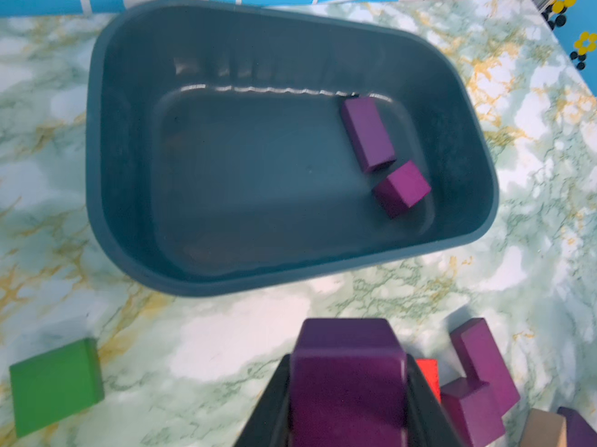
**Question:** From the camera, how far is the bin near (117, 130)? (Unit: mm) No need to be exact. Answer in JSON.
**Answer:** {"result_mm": 170}

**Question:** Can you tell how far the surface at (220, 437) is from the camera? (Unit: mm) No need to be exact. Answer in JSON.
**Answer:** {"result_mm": 191}

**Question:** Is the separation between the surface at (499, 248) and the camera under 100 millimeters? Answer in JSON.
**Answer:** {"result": false}

